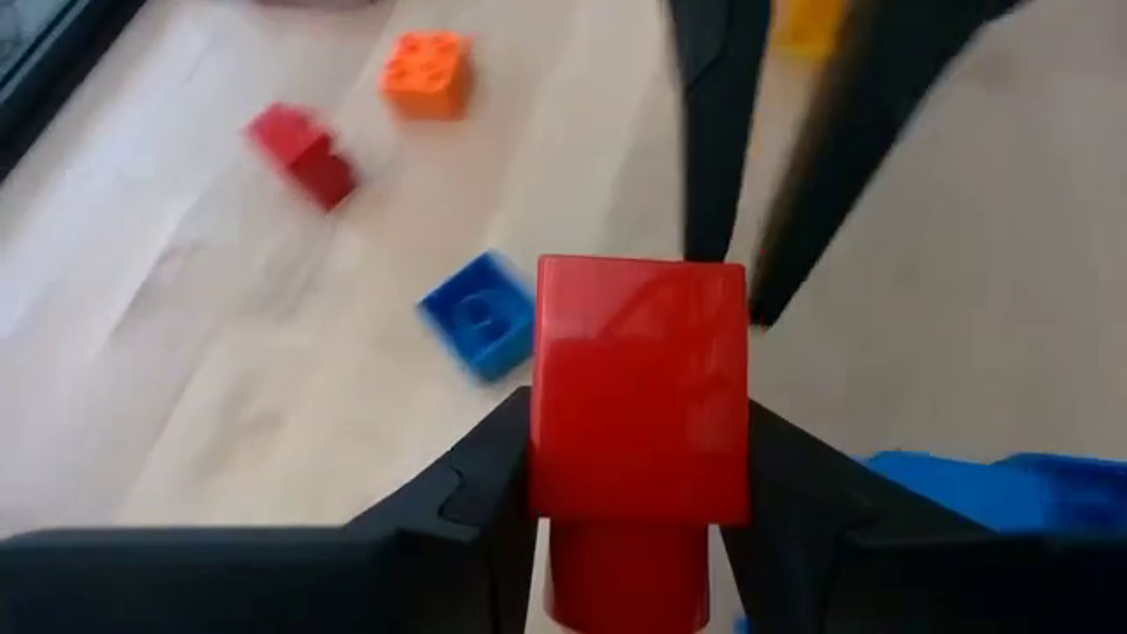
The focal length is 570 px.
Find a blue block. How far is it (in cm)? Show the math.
Position in the image: (476, 316)
Opposite edges: (454, 275), (522, 362)
Size in the image = √((522 - 454)² + (362 - 275)²) = 110 px
True size ≈ 3.8 cm
Distance from the camera = focal length · true size / size in the image = 570 · 3.8 / 110 = 19.7 cm
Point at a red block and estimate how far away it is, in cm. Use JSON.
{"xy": [641, 418], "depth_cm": 8.1}
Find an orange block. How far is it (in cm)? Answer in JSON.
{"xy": [428, 69], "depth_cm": 24.2}
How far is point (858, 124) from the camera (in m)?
0.08
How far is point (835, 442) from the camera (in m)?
0.18
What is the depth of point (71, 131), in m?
0.29
